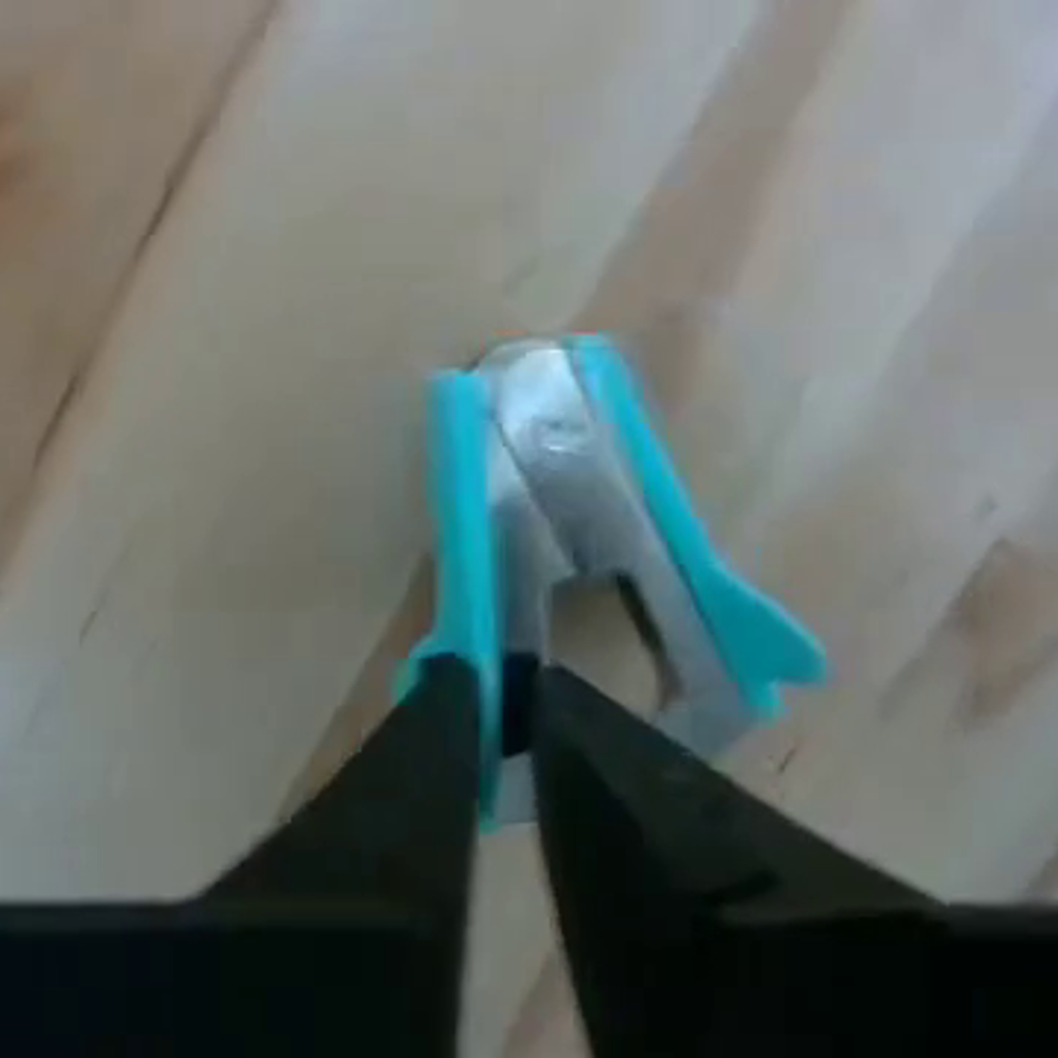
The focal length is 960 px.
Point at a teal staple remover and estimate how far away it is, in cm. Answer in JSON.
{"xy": [562, 509], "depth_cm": 10.9}
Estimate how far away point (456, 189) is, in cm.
10.3
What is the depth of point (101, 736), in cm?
11.3
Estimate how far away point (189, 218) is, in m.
0.10
